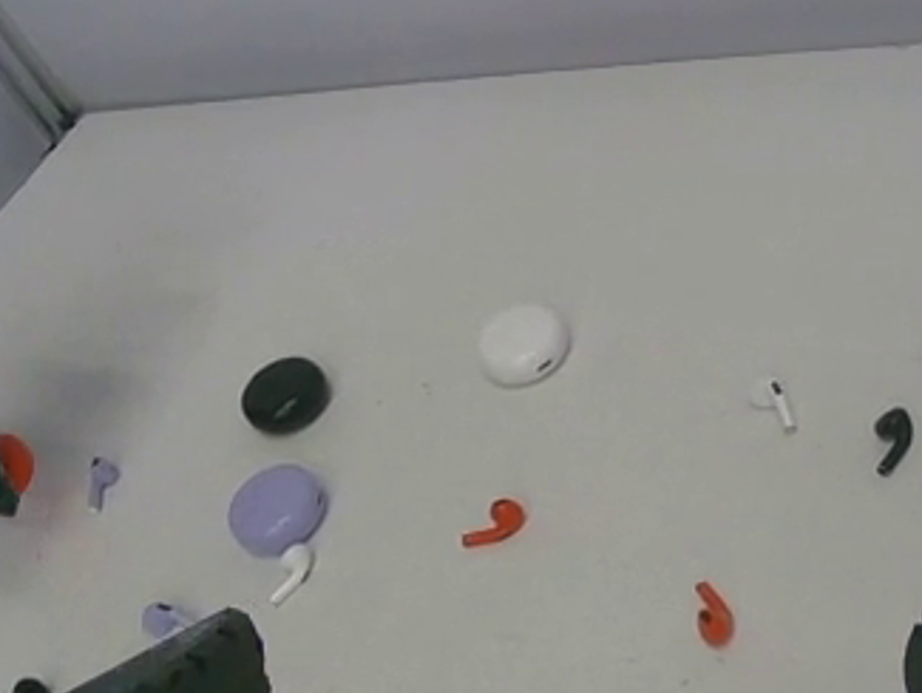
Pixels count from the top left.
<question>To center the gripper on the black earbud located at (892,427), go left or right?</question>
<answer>Right.</answer>
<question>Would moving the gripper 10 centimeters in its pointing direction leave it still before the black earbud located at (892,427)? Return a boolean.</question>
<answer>True</answer>
